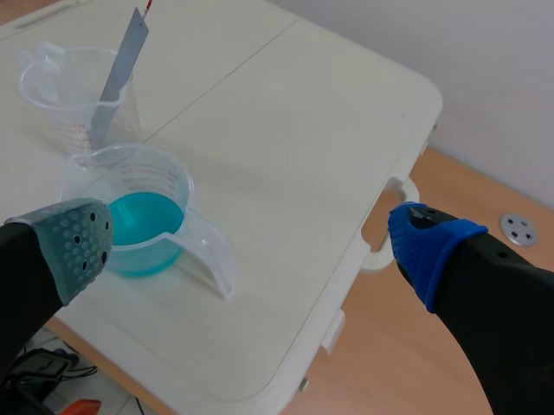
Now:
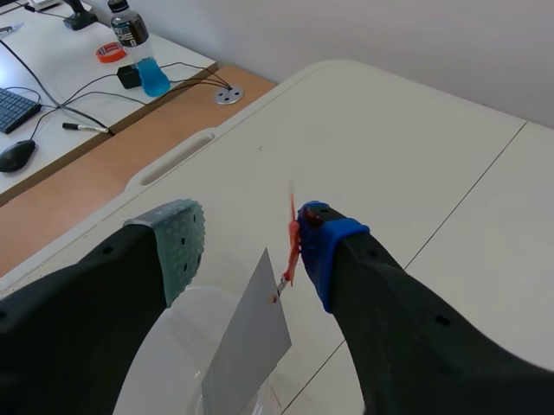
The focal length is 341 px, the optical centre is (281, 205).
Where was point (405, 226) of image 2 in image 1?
[220, 64]
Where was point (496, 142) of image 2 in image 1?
[281, 25]
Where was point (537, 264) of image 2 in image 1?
[290, 83]
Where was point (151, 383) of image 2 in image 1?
[47, 139]
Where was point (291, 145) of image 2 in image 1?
[143, 15]
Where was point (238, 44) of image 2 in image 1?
out of view
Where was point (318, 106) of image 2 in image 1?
out of view
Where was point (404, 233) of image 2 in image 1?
[219, 67]
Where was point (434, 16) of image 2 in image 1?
out of view
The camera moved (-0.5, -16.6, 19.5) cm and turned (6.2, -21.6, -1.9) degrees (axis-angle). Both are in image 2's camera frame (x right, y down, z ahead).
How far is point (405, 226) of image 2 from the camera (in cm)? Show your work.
Same point in image 1: (220, 64)
Lens distortion: small
With the camera's turn undone = (220, 64) rotated by (-6.2, 21.6, 1.9) degrees = (354, 105)
Disparity in y = 105 − 226 = -121 px
Pixels from centre = 105 − 205 = -100 px
Depth = (focal length × move down − pixels from centre × move ahead) / disparity = (341 × (-16.6) − (-100) × 19.5) / (-121) = (-5660.6 − (-1950)) / (-121) = -3710.6 / (-121) = 30.7 cm
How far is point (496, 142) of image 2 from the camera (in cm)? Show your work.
Same point in image 1: (281, 25)
Lens distortion: small
With the camera's turn undone = (281, 25) rotated by (-6.2, 21.6, 1.9) degrees = (418, 61)
Disparity in y = 61 − 142 = -81 px
Pixels from centre = 61 − 205 = -144 px
Depth = (focal length × move down − pixels from centre × move ahead) / disparity = (341 × (-16.6) − (-144) × 19.5) / (-81) = (-5660.6 − (-2808)) / (-81) = -2852.6 / (-81) = 35.2 cm
